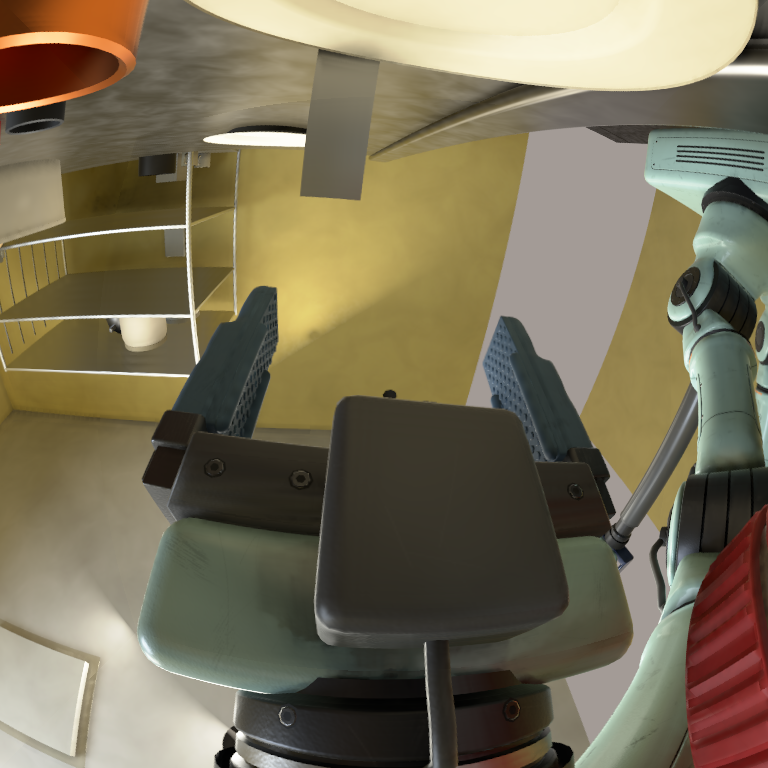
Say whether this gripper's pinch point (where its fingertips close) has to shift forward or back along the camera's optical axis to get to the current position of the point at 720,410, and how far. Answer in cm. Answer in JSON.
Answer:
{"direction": "forward", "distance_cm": 5.3}

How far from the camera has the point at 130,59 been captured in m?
0.072

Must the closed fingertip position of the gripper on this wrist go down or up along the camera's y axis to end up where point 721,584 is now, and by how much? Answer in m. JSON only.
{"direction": "down", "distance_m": 0.054}

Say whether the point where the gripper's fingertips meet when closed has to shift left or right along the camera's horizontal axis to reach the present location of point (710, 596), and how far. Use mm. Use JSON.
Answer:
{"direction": "right", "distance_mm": 48}

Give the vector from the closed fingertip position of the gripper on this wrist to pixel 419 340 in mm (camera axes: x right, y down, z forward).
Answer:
(269, -306, 2605)

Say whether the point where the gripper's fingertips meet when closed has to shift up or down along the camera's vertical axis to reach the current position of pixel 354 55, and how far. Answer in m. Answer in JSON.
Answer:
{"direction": "up", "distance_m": 0.180}

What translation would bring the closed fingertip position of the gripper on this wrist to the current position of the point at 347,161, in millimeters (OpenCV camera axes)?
(-25, -119, 49)

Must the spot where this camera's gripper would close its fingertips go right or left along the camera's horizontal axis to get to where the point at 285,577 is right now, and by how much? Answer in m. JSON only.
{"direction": "left", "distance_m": 0.017}

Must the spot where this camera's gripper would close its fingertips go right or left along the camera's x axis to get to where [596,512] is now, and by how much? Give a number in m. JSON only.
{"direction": "right", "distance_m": 0.047}

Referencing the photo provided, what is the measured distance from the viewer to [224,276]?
1.964m

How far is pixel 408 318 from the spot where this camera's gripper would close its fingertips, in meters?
2.543

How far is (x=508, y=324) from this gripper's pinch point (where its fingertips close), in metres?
0.052

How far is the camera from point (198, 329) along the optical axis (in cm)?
201.6

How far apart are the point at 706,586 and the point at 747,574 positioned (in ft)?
0.042

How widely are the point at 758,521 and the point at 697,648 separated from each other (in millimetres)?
23

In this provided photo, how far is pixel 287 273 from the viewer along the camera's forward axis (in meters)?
2.342

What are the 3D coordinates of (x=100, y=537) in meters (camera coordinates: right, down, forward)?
(-1.842, 0.997, 1.727)

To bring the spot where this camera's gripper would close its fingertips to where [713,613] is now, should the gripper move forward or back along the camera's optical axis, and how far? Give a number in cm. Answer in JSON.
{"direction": "back", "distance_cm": 12.8}

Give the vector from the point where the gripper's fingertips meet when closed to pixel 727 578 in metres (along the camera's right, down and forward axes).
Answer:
(0.048, 0.053, -0.126)
